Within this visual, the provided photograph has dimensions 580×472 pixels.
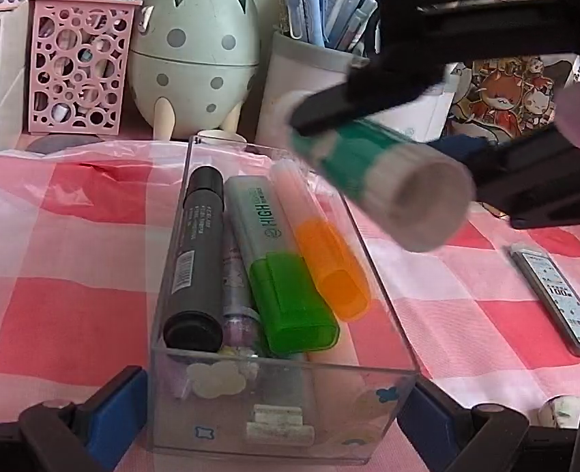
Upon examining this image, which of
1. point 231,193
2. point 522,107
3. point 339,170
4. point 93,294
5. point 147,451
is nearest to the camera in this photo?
point 147,451

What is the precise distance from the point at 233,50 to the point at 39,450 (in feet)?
0.96

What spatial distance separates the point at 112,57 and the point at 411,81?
0.24 metres

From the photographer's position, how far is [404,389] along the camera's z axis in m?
0.13

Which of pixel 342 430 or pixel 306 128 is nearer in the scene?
pixel 342 430

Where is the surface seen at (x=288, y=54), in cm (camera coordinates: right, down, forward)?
(-0.1, -12.0, 32.2)

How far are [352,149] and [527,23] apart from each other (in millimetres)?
66

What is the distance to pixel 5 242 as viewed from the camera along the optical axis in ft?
0.66

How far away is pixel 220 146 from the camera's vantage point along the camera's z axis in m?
0.34

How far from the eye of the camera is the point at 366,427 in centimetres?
14.1

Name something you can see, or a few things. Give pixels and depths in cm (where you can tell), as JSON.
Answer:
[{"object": "black marker", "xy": [196, 258], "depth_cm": 17.1}, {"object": "clear plastic box", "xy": [281, 401]}, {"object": "flat lead-refill case", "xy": [564, 299], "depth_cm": 27.3}, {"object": "egg-shaped holder", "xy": [196, 53], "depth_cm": 30.9}, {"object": "orange highlighter", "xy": [325, 251], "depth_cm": 17.4}, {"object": "green highlighter", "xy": [281, 279]}]

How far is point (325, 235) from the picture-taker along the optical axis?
18.6 cm

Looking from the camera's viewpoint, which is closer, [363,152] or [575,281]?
[363,152]

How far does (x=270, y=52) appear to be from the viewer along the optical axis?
35.2cm

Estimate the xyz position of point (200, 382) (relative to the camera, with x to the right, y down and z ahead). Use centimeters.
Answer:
(-2.3, 3.8, 12.6)

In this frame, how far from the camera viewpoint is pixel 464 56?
0.13 metres

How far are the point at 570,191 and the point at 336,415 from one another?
0.339 feet

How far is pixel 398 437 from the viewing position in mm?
164
